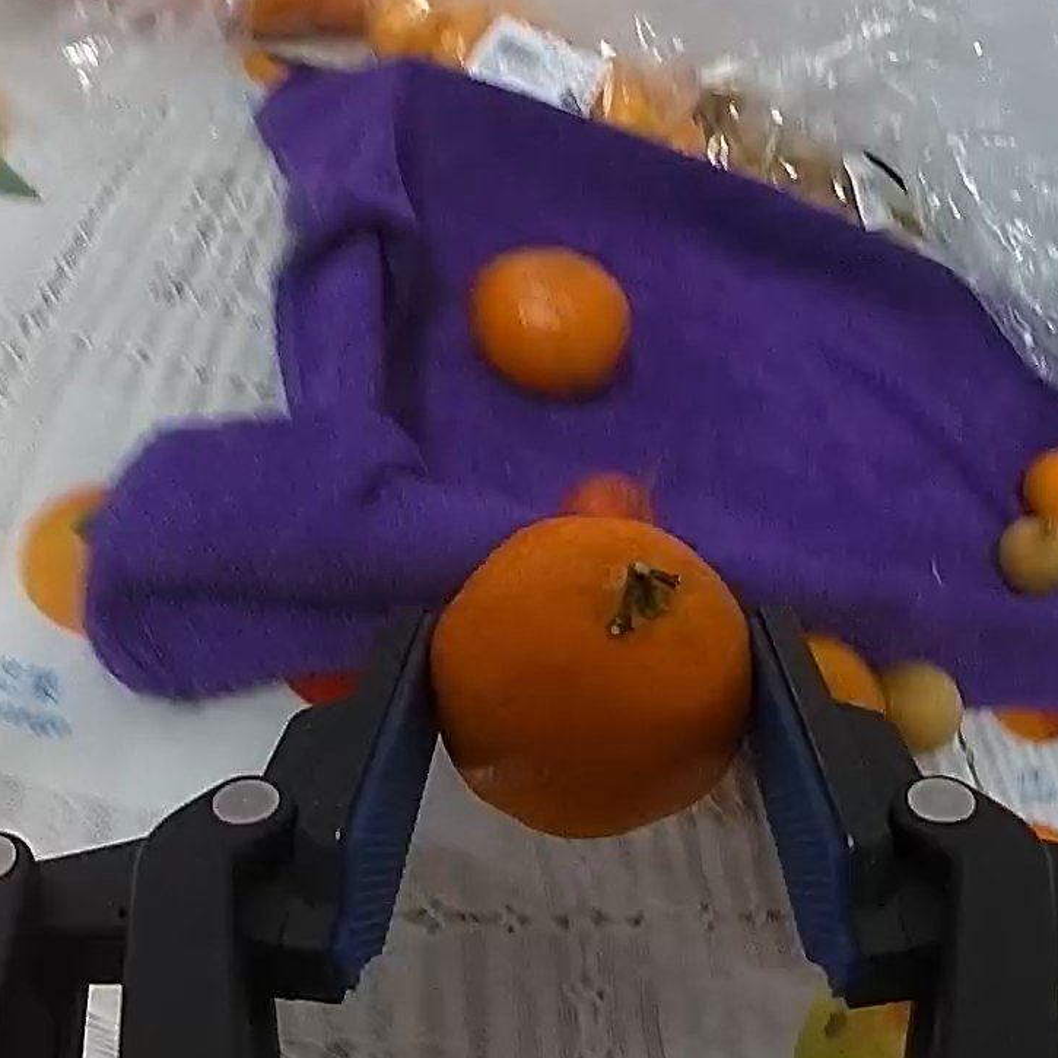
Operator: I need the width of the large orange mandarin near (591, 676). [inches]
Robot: 1.6 inches
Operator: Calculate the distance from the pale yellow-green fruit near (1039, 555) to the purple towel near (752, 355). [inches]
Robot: 4.8 inches
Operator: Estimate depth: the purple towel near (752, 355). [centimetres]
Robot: 31.0 centimetres
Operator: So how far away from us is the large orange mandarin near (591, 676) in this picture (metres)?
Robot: 0.098 metres
